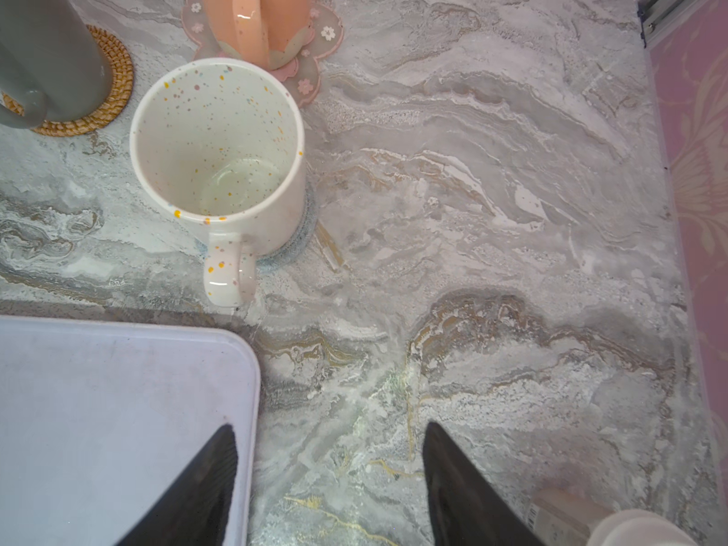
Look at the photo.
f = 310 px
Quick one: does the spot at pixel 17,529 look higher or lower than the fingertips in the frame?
lower
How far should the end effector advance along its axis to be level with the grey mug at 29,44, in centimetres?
18.2 cm
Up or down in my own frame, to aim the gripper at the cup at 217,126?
up
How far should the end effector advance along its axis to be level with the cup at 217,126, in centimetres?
16.8 cm
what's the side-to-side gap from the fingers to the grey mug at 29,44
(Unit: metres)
0.201 m left
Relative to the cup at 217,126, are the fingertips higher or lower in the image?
lower
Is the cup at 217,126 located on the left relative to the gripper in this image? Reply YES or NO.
YES
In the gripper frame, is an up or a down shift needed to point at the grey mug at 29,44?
up
